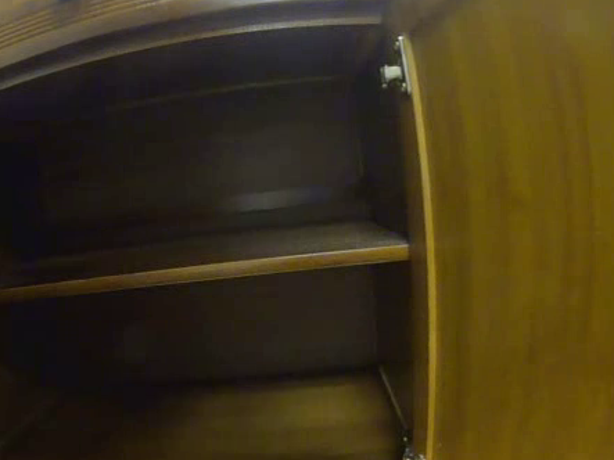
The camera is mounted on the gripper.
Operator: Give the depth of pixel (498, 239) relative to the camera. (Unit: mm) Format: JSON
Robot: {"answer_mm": 216}
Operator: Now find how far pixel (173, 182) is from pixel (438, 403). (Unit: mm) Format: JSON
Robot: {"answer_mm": 470}
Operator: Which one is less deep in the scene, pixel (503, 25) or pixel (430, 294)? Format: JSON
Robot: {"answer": "pixel (503, 25)"}
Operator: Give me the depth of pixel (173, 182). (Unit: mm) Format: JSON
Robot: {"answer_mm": 600}
